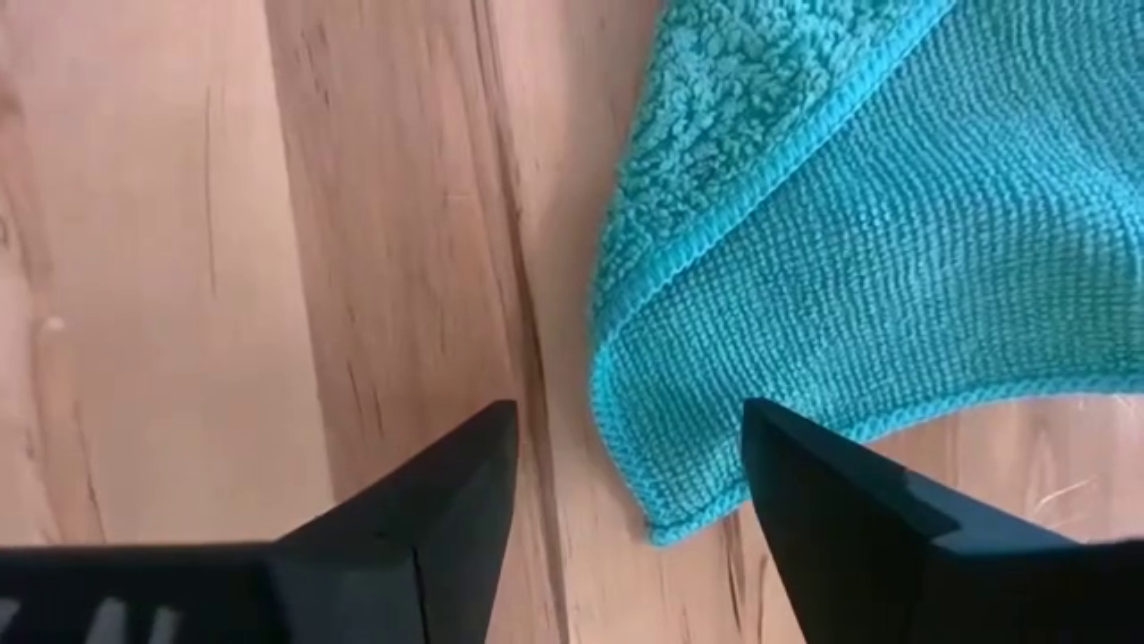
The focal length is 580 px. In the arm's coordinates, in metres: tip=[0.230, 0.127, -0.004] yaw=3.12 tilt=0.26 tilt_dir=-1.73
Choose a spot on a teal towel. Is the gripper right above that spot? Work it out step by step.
Teal towel: pixel (871, 267)
Spot straight below the gripper: (627, 416)
Offset right in the image ≈ 0.048 m
Offset up in the image ≈ 0.030 m
Image right, in the arm's axes = (cos(yaw), sin(yaw)) = (cos(3.12), sin(3.12)) = (-1.000, 0.022)
Image up, in the arm's axes = (-sin(yaw), cos(yaw)) = (-0.022, -1.000)
Move = offset right × image right + offset up × image up = 0.048 × (-1.000, 0.022) + 0.030 × (-0.022, -1.000) = (-0.049, -0.029) m
Goal = tip + move = (0.230, 0.127) + (-0.049, -0.029) = (0.181, 0.098) m
Length of the move = √((-0.049)² + (-0.029)²) = 0.057 m
Lined up (within 0.02 m)? 0.057 ≥ 0.02, so no
